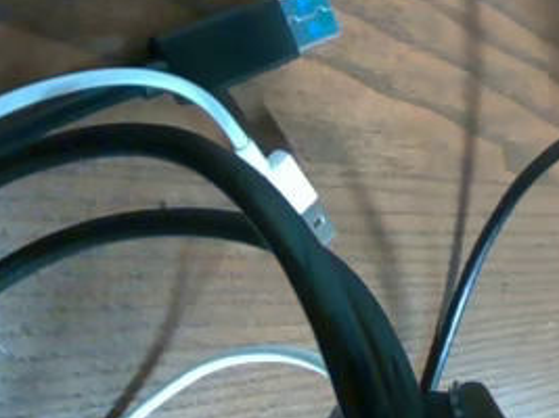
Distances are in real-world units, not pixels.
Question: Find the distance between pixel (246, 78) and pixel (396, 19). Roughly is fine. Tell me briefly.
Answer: I'd say 2 inches.

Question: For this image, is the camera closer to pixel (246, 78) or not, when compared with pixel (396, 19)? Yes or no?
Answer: Yes

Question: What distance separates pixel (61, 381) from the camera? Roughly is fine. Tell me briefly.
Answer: Depth: 6 inches.

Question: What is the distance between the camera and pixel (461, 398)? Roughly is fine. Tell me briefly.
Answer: Its depth is about 3 inches.

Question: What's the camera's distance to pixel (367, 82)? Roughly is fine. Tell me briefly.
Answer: The depth is 7 inches.

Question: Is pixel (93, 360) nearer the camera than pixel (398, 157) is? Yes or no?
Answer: Yes

